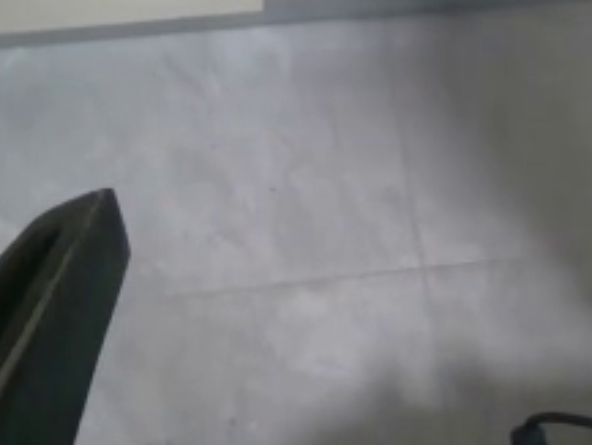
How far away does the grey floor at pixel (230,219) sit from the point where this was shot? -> 86.3 cm
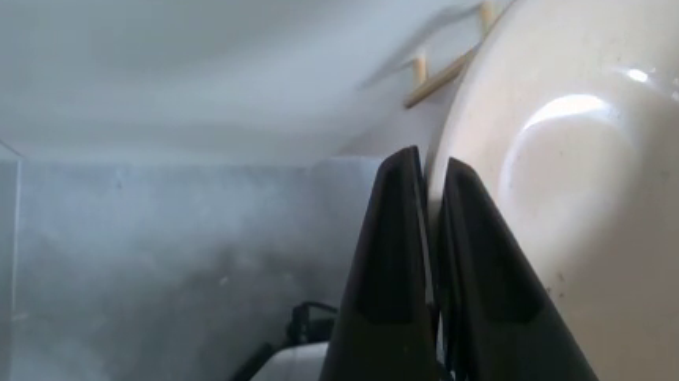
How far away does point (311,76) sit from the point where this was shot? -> 37.9 cm
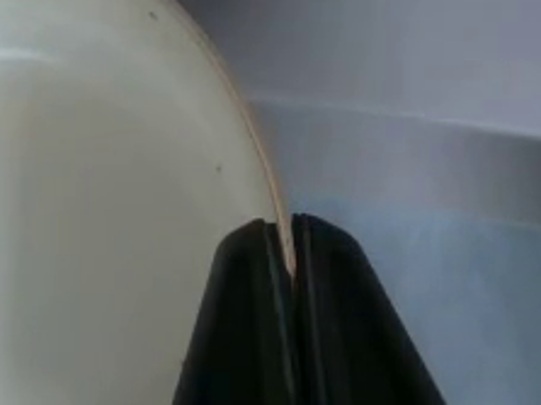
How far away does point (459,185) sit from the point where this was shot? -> 76.2 cm
